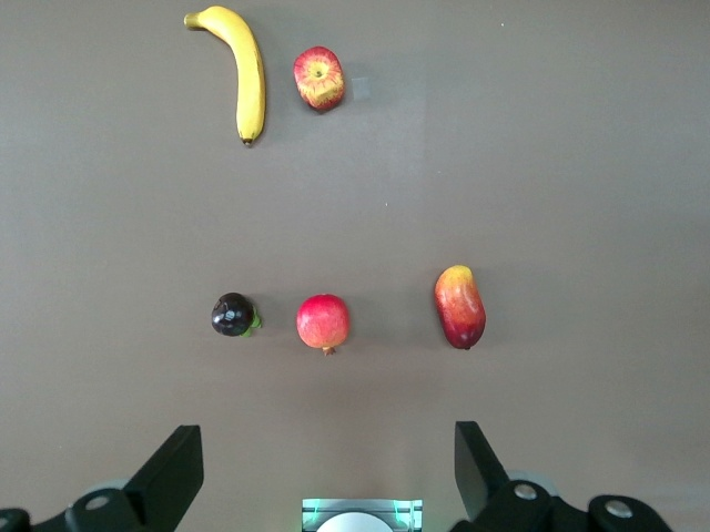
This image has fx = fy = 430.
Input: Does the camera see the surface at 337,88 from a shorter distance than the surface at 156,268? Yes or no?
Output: yes
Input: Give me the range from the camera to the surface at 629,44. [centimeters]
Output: ~59.6 centimeters
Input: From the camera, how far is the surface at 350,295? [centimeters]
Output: ~64.9 centimeters
